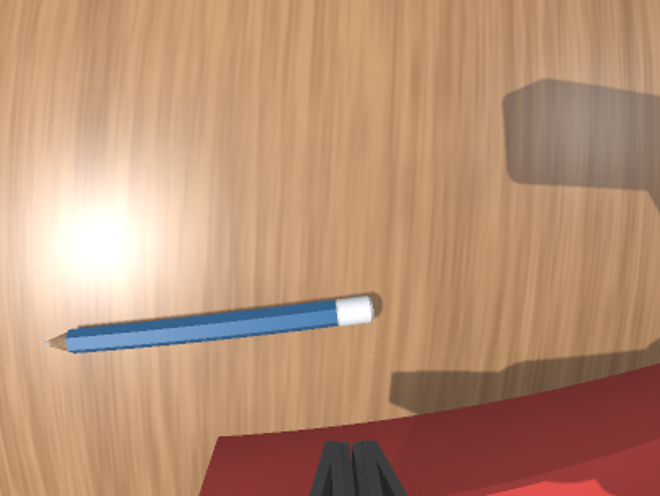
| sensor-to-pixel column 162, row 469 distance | 7 inches |
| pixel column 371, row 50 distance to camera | 6 inches |
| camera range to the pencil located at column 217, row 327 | 6 inches |
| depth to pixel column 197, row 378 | 7 inches |
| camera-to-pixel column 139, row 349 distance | 7 inches |
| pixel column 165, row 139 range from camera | 6 inches |
